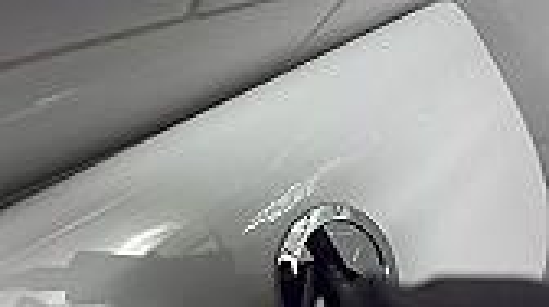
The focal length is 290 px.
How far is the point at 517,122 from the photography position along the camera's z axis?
0.22 m

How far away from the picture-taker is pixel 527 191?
8.07 inches

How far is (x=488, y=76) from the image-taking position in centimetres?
22.2

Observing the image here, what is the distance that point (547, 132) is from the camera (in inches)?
9.93

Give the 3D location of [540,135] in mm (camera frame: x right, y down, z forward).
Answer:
(238, -23, 257)

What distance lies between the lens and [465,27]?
0.746 feet

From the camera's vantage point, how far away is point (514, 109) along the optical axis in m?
0.22

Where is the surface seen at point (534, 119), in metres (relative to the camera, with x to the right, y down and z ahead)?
(0.231, -0.037, 0.255)

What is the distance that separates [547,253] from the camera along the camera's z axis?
183 mm

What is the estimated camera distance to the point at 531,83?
9.67 inches

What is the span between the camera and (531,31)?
23.3 centimetres
